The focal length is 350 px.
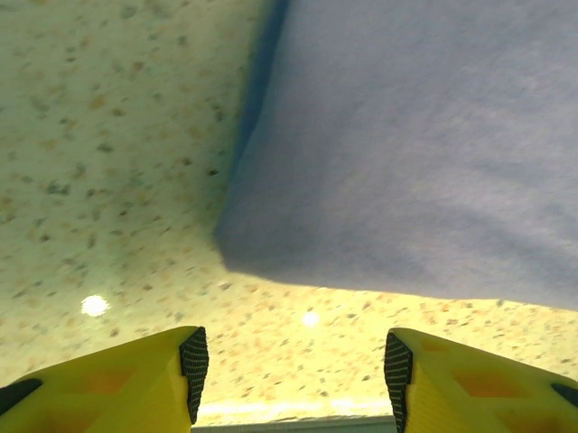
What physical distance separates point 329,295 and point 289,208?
4.0 centimetres

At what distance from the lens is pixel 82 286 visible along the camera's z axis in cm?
10.9

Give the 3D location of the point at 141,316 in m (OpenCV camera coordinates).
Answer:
(-0.049, 0.034, 0.117)

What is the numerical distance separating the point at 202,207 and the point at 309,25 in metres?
0.065

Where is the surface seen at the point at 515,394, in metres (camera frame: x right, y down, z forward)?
(0.040, 0.032, 0.062)

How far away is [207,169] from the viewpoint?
109mm

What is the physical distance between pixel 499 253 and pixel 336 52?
0.114 meters

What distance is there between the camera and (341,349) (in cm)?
14.6

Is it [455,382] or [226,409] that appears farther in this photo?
[226,409]

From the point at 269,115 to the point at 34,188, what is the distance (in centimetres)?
7.0

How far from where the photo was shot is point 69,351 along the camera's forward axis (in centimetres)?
11.4

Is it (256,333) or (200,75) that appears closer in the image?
(200,75)

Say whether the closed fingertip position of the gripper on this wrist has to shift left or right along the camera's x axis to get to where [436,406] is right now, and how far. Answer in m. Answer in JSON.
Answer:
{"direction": "right", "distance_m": 0.025}

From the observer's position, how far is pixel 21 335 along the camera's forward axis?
108mm

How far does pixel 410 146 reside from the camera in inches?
4.99

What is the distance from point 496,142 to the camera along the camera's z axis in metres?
0.137

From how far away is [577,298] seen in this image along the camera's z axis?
0.177 metres

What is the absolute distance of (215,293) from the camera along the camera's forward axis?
12.2 cm

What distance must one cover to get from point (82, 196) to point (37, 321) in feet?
0.142

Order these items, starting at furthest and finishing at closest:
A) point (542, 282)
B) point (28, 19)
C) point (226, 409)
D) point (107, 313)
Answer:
point (542, 282) > point (226, 409) > point (107, 313) > point (28, 19)

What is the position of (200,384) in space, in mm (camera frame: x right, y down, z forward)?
(-22, 43, 89)

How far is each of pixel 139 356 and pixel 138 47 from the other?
79 millimetres

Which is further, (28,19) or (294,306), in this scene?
(294,306)

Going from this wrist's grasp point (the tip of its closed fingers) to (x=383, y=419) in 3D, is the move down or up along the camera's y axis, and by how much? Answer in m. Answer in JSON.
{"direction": "down", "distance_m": 0.062}

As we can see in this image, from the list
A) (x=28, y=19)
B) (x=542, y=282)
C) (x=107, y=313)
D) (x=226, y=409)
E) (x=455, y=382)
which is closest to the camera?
(x=455, y=382)

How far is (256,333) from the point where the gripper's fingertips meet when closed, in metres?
0.042

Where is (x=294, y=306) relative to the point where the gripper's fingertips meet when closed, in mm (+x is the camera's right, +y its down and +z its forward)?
(1, 0, 40)
